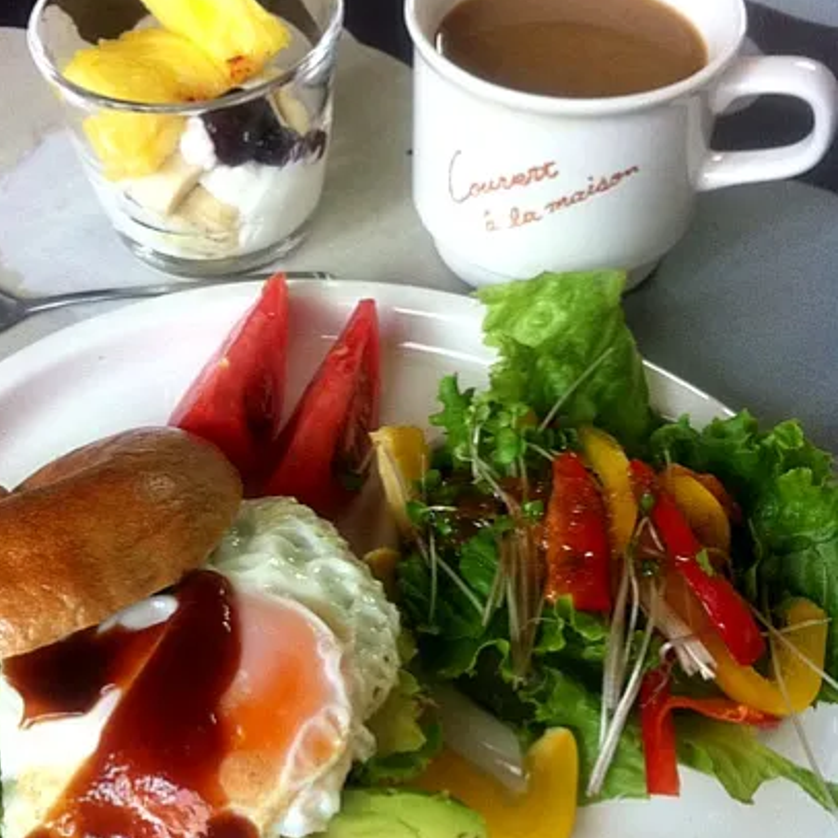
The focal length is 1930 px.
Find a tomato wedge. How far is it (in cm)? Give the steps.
Location: (332, 423)
Edges: (305, 503), (371, 299)
Size in pixels = √((371 - 305)² + (503 - 299)²) = 214 px
Real size ≈ 5.3 cm
Distance = focal length · real size / size in pixels = 1930 · 5.3 / 214 = 47.8 cm
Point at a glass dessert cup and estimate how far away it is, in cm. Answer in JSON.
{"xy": [219, 143], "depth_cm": 49.8}
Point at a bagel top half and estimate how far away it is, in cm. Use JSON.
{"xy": [44, 554], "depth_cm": 40.3}
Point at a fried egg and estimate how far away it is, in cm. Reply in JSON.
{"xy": [260, 766], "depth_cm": 39.3}
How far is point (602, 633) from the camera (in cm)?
43.1
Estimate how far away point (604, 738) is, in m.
0.43
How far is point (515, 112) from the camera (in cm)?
45.5
